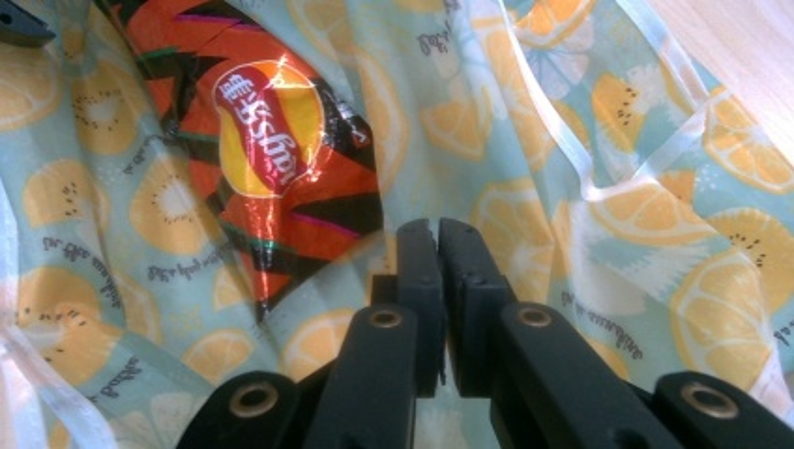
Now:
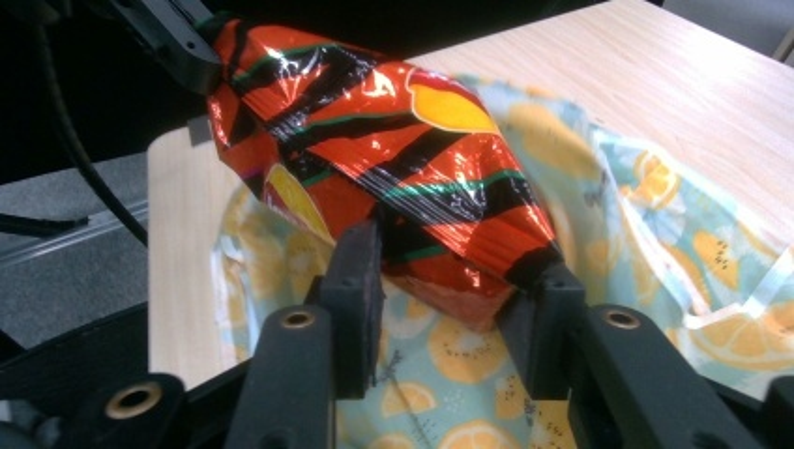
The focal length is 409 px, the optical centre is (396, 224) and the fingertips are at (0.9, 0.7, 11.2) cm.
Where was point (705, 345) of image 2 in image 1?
[605, 219]
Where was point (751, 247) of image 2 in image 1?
[666, 97]
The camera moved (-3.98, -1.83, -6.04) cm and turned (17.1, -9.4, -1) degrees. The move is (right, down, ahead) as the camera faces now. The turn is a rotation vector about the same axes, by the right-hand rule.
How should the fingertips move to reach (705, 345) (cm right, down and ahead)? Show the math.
Same point in image 1: (605, 219)
Lens distortion: too large to triangulate
Depth ≈ 21.1 cm
Right of the camera ≈ 16.1 cm
Down from the camera ≈ 6.3 cm
From the fingertips = (right, down, depth) − fingertips = (16.1, 6.3, 21.1) − (0.9, 0.7, 11.2) = (15.2, 5.6, 9.9) cm
Would closing now pinch that exact spot? no
